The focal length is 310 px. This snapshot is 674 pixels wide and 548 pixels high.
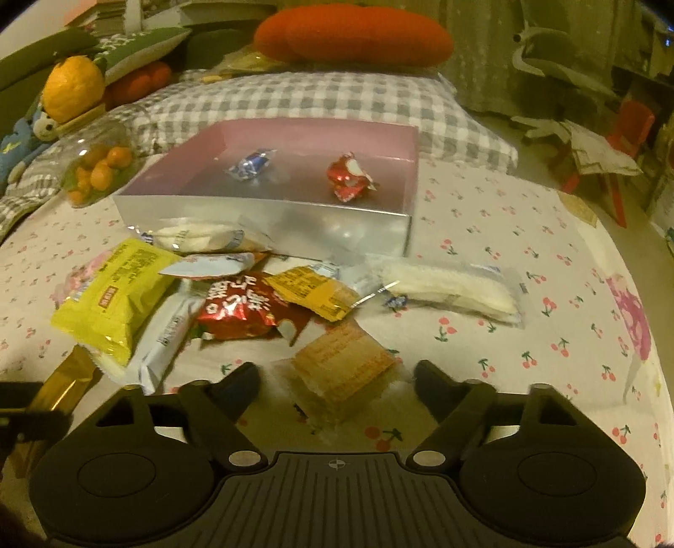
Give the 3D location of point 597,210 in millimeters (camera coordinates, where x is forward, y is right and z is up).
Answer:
(908, 1033, 319)

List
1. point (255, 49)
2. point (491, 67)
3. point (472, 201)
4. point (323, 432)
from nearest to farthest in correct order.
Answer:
point (323, 432) < point (472, 201) < point (255, 49) < point (491, 67)

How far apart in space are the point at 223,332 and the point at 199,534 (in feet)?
0.44

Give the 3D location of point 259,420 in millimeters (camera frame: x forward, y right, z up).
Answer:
(144, -39, -64)

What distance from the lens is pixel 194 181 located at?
0.32 m

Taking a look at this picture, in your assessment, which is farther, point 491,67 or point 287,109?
point 491,67

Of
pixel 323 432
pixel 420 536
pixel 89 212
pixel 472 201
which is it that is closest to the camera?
pixel 420 536

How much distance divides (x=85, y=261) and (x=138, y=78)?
626mm

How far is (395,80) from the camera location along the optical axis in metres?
0.39

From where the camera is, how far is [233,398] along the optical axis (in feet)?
0.34

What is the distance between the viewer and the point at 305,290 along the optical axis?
17.3 centimetres

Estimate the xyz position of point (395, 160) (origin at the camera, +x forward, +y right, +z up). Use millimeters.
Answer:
(340, 67, 151)

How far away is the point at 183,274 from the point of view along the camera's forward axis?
162mm

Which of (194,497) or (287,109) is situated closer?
(194,497)

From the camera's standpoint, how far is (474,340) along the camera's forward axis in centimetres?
17.5

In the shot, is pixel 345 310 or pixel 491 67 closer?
pixel 345 310

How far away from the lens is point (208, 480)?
0.157 ft

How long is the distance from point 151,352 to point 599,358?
283 mm

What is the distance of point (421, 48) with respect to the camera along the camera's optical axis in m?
0.40

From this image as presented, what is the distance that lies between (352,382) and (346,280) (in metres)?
0.07

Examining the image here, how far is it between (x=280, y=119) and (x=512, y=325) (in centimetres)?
33.7

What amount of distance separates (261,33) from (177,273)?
525mm

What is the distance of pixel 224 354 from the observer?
0.558 feet
